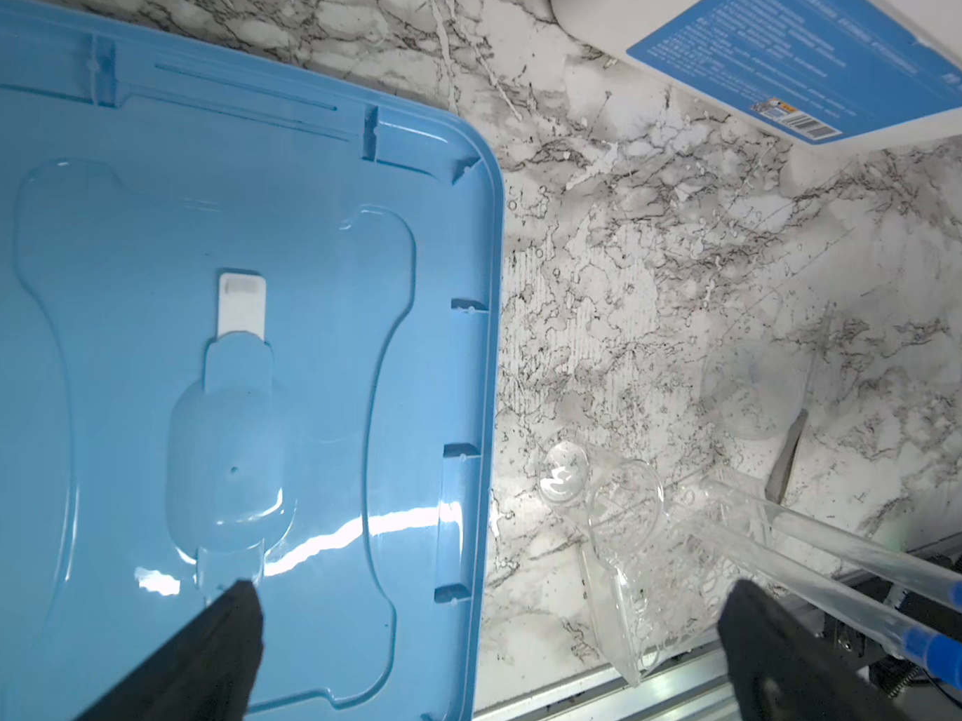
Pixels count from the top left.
In the wrist view, the vertical jog that puts the tool tip in line with the barcode at x=809, y=127 is 66 mm up.
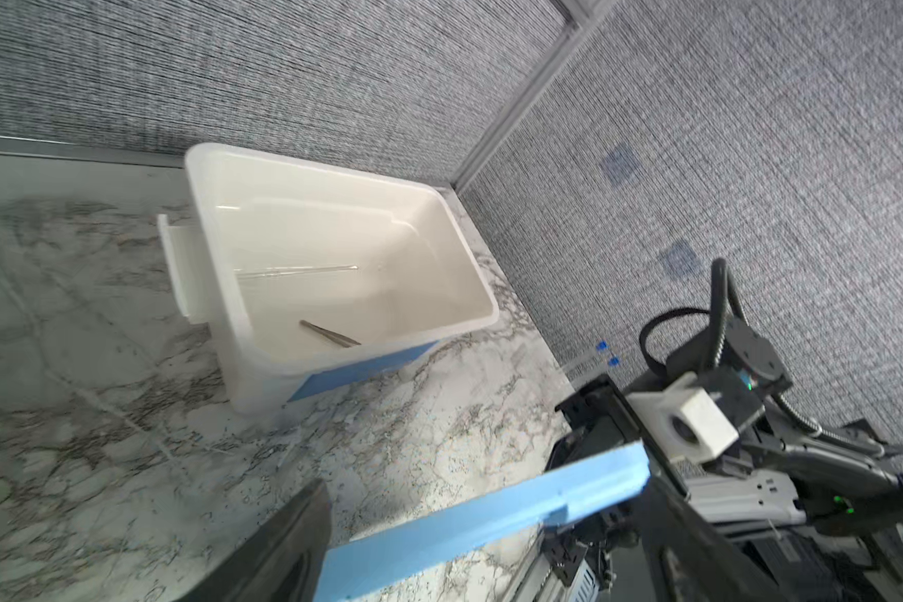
In the wrist view, the vertical jog that puts the tool tip in line with the white tub at x=199, y=198 is 28 mm up.
